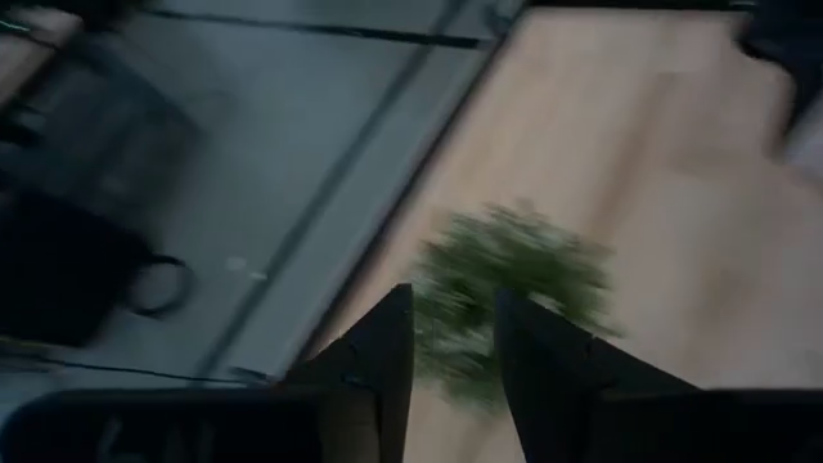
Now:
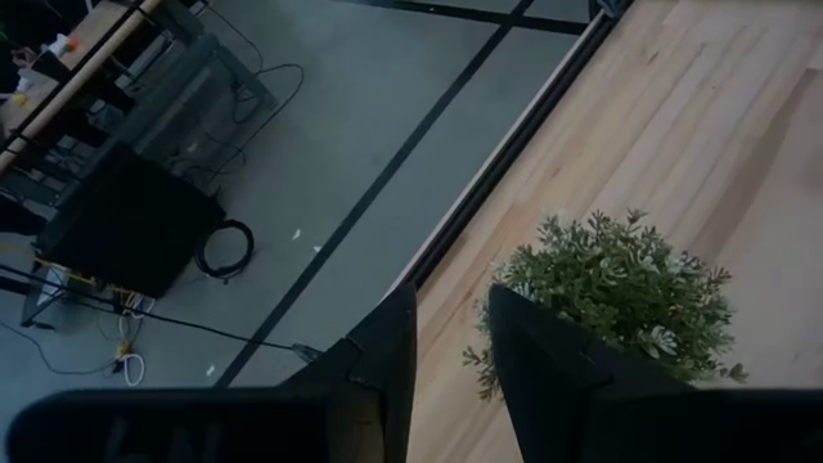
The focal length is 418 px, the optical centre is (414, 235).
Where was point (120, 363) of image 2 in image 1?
hidden
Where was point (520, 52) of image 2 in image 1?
[440, 68]
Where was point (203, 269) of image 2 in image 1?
[133, 309]
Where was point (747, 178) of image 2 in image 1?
[621, 163]
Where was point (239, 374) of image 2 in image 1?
hidden
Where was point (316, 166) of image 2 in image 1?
[249, 192]
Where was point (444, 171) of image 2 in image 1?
[377, 187]
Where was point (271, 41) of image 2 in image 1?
[192, 69]
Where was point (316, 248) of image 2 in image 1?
[256, 275]
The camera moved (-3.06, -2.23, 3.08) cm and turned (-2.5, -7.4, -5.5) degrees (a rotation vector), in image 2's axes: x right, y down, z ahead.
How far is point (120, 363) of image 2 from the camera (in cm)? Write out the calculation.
Same point in image 1: hidden, so can't triangulate
Estimated depth ≈ 226.1 cm
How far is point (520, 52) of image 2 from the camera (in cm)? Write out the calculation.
Same point in image 1: (440, 68)
Lens distortion: small
Without the rotation = (440, 68) rotated by (2.5, 7.4, 5.5) degrees = (513, 49)
Shift in x = 513 - 520 = -7 px, too small to triangulate
Estimated depth ≈ 205.2 cm
